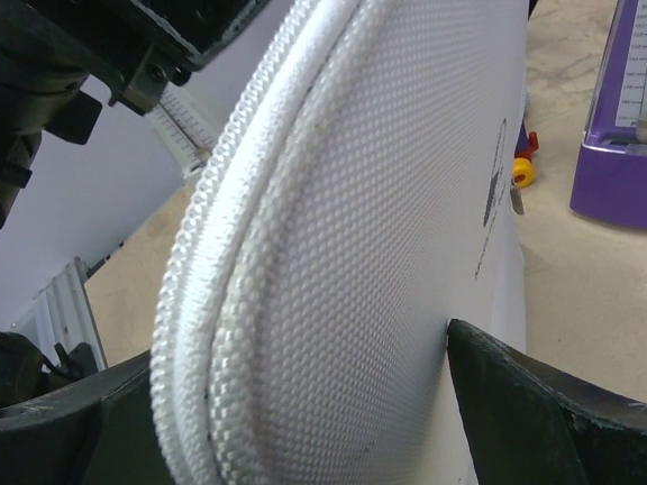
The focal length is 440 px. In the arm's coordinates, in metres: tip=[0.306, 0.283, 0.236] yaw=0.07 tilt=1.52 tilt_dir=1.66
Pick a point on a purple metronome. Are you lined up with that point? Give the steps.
Purple metronome: at (630, 165)
Going straight down, the gripper lands at: (473, 466)
Error right in the image ≈ 0.153 m
Error up in the image ≈ 0.161 m
Image right, in the arm's axes = (cos(yaw), sin(yaw)) = (cos(0.07), sin(0.07)) = (0.998, 0.070)
Image up, in the arm's axes = (-sin(yaw), cos(yaw)) = (-0.070, 0.998)
Move = error right × image right + error up × image up = 0.153 × (0.998, 0.070) + 0.161 × (-0.070, 0.998) = (0.141, 0.171) m
Goal = tip + move = (0.306, 0.283) + (0.141, 0.171) = (0.447, 0.454) m
Length of the move = √(0.141² + 0.171²) = 0.222 m
Lined up (within 0.02 m)? 0.222 ≥ 0.02, so no
